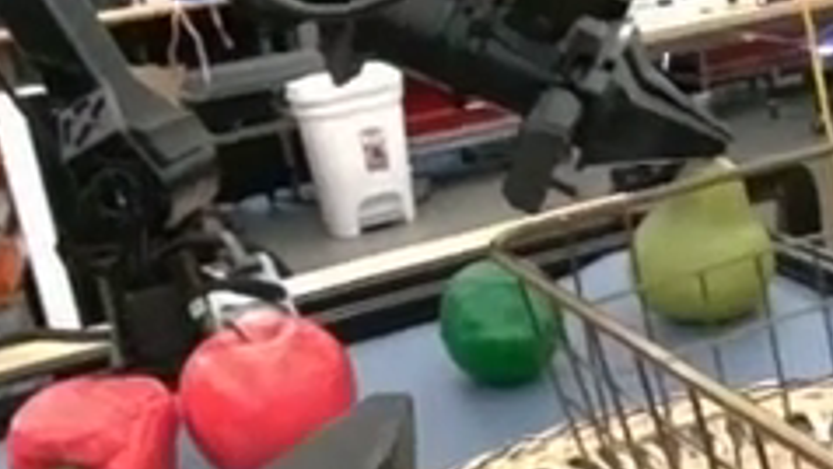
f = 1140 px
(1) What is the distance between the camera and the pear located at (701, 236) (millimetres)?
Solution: Close to 599mm.
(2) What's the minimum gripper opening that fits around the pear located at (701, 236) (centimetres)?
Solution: Approximately 7.3cm.
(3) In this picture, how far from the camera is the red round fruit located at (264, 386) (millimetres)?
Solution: I'd estimate 496mm.
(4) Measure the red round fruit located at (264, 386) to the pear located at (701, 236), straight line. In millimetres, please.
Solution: They're about 241mm apart.
